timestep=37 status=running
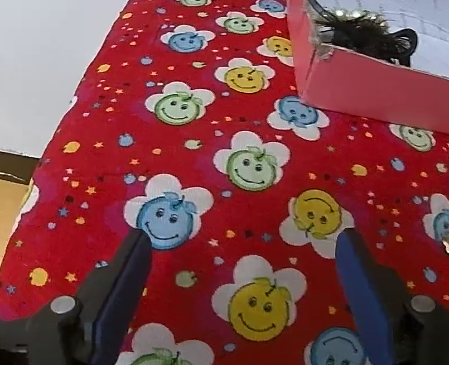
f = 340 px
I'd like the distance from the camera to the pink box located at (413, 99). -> 191 millimeters
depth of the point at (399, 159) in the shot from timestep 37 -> 195 millimeters
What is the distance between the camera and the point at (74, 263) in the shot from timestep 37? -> 140 millimeters
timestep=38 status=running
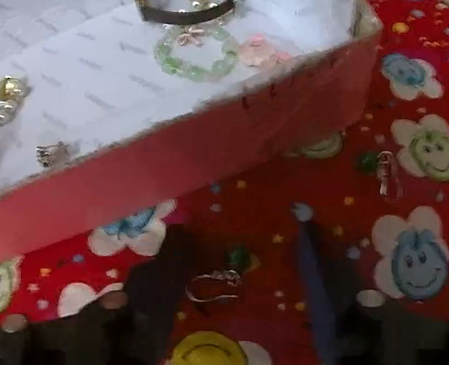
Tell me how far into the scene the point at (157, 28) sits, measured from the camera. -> 192 millimeters
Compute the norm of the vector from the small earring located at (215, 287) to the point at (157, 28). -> 155 millimeters
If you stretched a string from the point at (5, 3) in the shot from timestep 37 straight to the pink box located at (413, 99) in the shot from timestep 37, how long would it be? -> 511 millimeters
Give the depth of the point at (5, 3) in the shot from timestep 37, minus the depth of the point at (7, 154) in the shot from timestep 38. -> 213 millimeters
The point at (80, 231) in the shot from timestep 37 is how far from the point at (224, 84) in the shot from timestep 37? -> 127 millimeters
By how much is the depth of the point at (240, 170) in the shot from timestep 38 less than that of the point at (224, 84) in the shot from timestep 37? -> 76 millimeters
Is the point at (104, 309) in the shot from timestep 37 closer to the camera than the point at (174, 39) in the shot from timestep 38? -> yes
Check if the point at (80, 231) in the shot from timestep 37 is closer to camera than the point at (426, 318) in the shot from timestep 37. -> no
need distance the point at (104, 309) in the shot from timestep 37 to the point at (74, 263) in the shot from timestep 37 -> 74 millimeters
